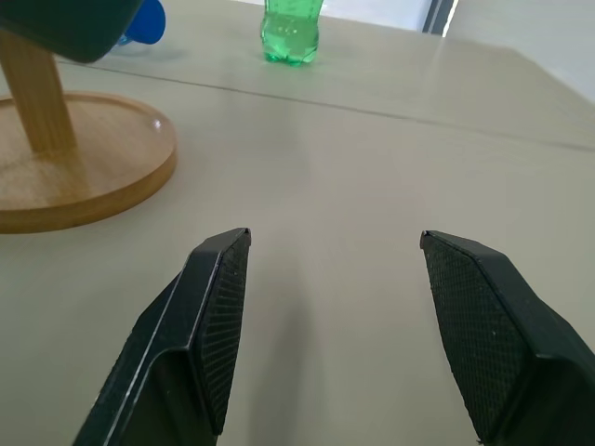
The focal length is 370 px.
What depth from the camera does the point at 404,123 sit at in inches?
12.35

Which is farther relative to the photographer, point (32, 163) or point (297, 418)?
point (32, 163)

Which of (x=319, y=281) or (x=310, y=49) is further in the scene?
(x=310, y=49)

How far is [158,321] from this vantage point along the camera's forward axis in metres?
0.062

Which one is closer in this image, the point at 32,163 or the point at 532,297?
the point at 532,297

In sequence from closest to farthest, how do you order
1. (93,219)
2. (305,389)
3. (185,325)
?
(185,325) → (305,389) → (93,219)

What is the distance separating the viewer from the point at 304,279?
0.495 feet

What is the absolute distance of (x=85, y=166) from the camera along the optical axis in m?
0.182

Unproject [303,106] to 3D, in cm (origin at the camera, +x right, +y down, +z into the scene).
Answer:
(0.9, -9.9, 31.0)

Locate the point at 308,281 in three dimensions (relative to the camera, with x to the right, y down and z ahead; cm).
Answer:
(0.6, 2.4, 15.0)

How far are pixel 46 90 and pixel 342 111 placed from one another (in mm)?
216

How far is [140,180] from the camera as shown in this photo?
0.181m

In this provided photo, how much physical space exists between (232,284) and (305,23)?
36.4 centimetres

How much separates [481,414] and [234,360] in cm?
4.9

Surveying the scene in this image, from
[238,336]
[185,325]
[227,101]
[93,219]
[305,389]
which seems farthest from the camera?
[227,101]

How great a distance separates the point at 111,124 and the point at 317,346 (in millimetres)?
178

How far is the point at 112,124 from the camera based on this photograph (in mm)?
218

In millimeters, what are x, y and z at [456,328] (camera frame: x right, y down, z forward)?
(35, 23, 79)

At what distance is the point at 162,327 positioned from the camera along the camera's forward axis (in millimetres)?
60

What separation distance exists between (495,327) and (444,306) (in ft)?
0.068

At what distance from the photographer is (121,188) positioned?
6.81 inches

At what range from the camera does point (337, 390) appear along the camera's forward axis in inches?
4.69
